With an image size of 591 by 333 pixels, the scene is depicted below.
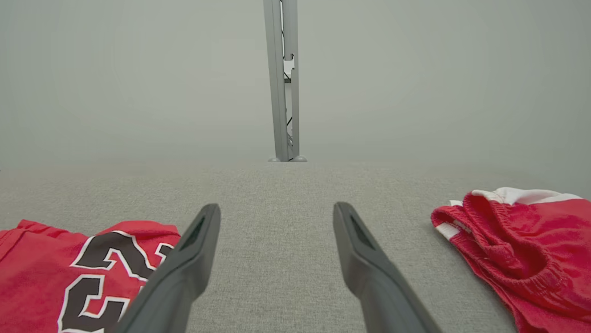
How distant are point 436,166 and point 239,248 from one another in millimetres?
342

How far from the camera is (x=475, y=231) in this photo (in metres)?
0.256

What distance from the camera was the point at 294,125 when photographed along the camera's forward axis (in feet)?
2.486

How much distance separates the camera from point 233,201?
1.179ft

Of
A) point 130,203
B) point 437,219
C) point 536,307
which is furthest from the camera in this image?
point 130,203

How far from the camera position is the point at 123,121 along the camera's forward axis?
761 millimetres

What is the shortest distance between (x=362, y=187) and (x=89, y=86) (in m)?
0.766

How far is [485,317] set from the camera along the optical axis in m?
0.221

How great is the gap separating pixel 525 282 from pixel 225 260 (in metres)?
0.249

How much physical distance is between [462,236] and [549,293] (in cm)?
7.9

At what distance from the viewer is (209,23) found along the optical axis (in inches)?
25.88

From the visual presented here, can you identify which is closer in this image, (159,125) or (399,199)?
(399,199)

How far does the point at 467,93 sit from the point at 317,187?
0.515 meters

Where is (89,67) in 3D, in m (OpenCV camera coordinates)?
(-0.539, -0.260, 0.704)

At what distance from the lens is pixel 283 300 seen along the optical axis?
0.228 meters

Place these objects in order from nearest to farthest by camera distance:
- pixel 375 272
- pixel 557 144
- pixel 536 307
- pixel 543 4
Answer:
pixel 375 272 < pixel 536 307 < pixel 543 4 < pixel 557 144

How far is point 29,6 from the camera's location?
0.643 metres

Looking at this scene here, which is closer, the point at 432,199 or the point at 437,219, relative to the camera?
the point at 437,219

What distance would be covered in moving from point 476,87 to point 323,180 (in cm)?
50.4

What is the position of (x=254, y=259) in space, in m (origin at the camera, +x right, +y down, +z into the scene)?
(-0.041, 0.091, 0.268)

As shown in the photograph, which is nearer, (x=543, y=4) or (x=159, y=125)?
(x=543, y=4)

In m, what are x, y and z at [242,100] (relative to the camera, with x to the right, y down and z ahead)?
(-0.139, -0.169, 0.729)

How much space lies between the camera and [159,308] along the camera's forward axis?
0.201ft
